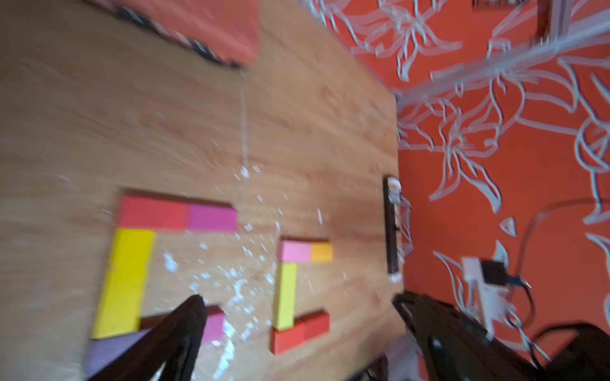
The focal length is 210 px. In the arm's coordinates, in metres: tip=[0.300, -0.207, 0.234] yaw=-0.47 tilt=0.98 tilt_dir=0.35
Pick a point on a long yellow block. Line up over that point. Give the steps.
Long yellow block: at (117, 320)
Where the gripper would land: (173, 257)
Offset right in the picture ≈ -0.044 m
Offset up in the picture ≈ -0.047 m
Picture right, in the arm's axes = (cos(yaw), sin(yaw)) = (cos(-0.47), sin(-0.47)) = (0.892, -0.453)
Picture up, in the arm's axes = (-sin(yaw), cos(yaw)) = (0.453, 0.892)
Move = offset right × picture right + offset up × picture up = -0.044 × (0.892, -0.453) + (-0.047) × (0.453, 0.892) = (-0.061, -0.022) m
Target = tip + move = (0.300, -0.207) + (-0.061, -0.022) = (0.239, -0.229) m
Length of the move = √((-0.061)² + (-0.022)²) = 0.065 m
Lined up before the move (within 0.02 m)? 0.065 ≥ 0.02, so no
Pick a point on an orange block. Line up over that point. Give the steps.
Orange block: at (287, 339)
Where the gripper would land: (173, 257)
Offset right in the picture ≈ 0.157 m
Offset up in the picture ≈ -0.123 m
Picture right, in the arm's axes = (cos(yaw), sin(yaw)) = (cos(-0.47), sin(-0.47)) = (0.892, -0.453)
Picture up, in the arm's axes = (-sin(yaw), cos(yaw)) = (0.453, 0.892)
Move = offset right × picture right + offset up × picture up = 0.157 × (0.892, -0.453) + (-0.123) × (0.453, 0.892) = (0.084, -0.181) m
Target = tip + move = (0.300, -0.207) + (0.084, -0.181) = (0.384, -0.388) m
Length of the move = √(0.084² + (-0.181)²) = 0.200 m
Lined up before the move (within 0.02 m)? 0.200 ≥ 0.02, so no
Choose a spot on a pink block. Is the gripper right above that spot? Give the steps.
Pink block: at (208, 217)
Where the gripper would land: (173, 257)
Offset right in the picture ≈ 0.030 m
Offset up in the picture ≈ 0.043 m
Picture right, in the arm's axes = (cos(yaw), sin(yaw)) = (cos(-0.47), sin(-0.47)) = (0.892, -0.453)
Picture up, in the arm's axes = (-sin(yaw), cos(yaw)) = (0.453, 0.892)
Move = offset right × picture right + offset up × picture up = 0.030 × (0.892, -0.453) + 0.043 × (0.453, 0.892) = (0.046, 0.025) m
Target = tip + move = (0.300, -0.207) + (0.046, 0.025) = (0.346, -0.182) m
Length of the move = √(0.046² + 0.025²) = 0.052 m
Lined up (within 0.02 m)? 0.052 ≥ 0.02, so no
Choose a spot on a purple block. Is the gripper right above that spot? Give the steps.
Purple block: at (106, 350)
Where the gripper would land: (173, 257)
Offset right in the picture ≈ -0.047 m
Offset up in the picture ≈ -0.068 m
Picture right, in the arm's axes = (cos(yaw), sin(yaw)) = (cos(-0.47), sin(-0.47)) = (0.892, -0.453)
Picture up, in the arm's axes = (-sin(yaw), cos(yaw)) = (0.453, 0.892)
Move = offset right × picture right + offset up × picture up = -0.047 × (0.892, -0.453) + (-0.068) × (0.453, 0.892) = (-0.073, -0.039) m
Target = tip + move = (0.300, -0.207) + (-0.073, -0.039) = (0.227, -0.246) m
Length of the move = √((-0.073)² + (-0.039)²) = 0.083 m
Lined up (within 0.02 m)? 0.083 ≥ 0.02, so no
